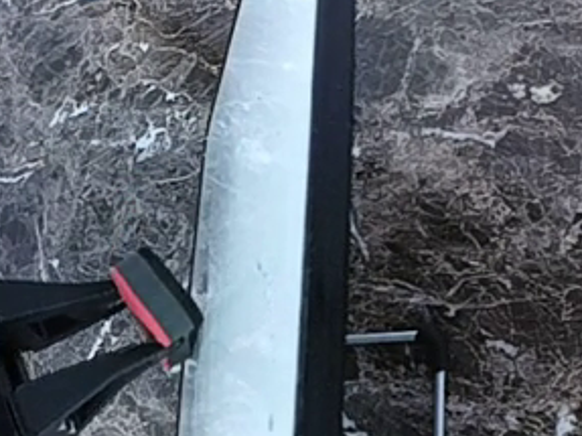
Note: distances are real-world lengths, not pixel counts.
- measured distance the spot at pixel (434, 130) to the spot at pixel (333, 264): 28.2 cm
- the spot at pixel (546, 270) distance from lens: 30.8 cm
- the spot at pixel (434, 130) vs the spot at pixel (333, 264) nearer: the spot at pixel (333, 264)
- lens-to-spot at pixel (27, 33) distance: 61.1 cm
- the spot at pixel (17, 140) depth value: 56.0 cm
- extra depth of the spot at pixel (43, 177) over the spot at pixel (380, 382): 19.1 cm
